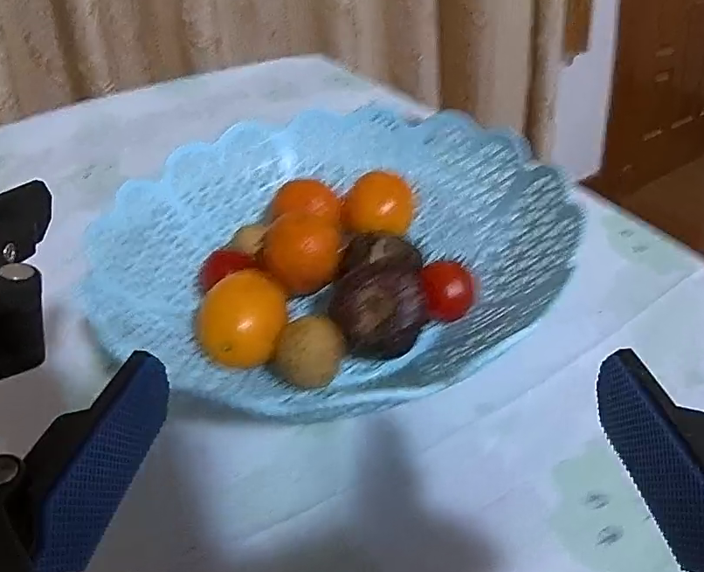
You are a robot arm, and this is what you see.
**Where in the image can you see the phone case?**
The camera can't see the phone case from here.

**How much distance separates the camera from the point at <575, 205>?**
20.6 cm or so.

**Distance of the light blue lattice basket at <498, 194> from the lens?**
The light blue lattice basket at <498, 194> sits about 26.5 cm away.

**Distance of the point at <210, 305> from the lens?**
Its depth is about 21.2 cm.

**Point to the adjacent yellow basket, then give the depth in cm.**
I don't see any adjacent yellow basket in this image.

